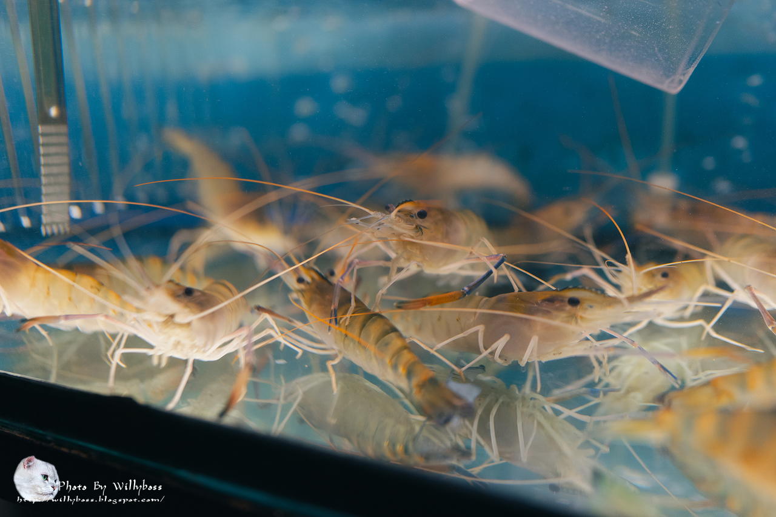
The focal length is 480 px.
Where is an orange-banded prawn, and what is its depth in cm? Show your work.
Pixel: (521, 322)
Edges: (395, 322), (656, 315)
Size in pixels = √((656 - 395)² + (322 - 315)²) = 261 px
Actual size ≈ 10.5 cm
Distance = focal length · actual size / size in pixels = 480 · 10.5 / 261 = 19.3 cm
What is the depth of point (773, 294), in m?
0.226
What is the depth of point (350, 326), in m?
0.188
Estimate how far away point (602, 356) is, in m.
0.187
